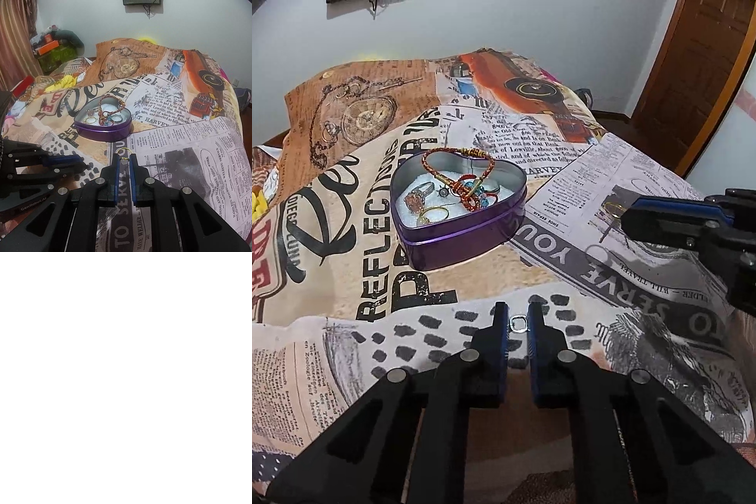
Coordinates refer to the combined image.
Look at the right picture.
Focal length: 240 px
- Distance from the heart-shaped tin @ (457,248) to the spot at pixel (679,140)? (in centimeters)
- 198.4 cm
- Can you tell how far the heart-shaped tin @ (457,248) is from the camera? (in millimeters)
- 140 mm
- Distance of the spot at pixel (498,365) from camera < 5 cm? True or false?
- false
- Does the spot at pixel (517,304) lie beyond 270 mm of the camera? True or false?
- false
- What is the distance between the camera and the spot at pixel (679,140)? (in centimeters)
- 130.9 cm
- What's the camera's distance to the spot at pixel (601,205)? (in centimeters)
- 19.6 cm
